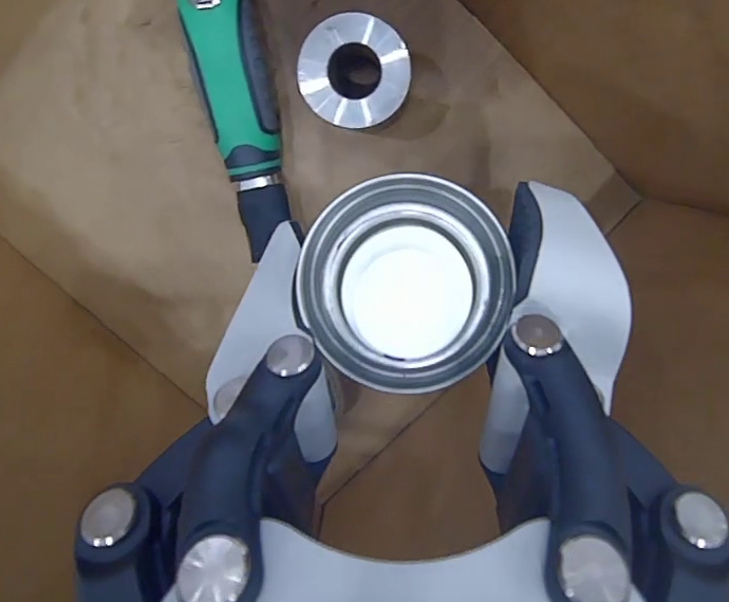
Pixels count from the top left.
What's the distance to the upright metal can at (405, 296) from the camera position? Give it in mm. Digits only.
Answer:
91
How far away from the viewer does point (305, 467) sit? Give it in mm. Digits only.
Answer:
92
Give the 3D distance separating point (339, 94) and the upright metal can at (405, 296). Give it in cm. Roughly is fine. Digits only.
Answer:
10
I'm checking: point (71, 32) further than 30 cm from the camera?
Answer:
no
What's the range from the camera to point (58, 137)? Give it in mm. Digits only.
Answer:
229
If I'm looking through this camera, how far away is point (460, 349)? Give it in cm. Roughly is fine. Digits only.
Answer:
9
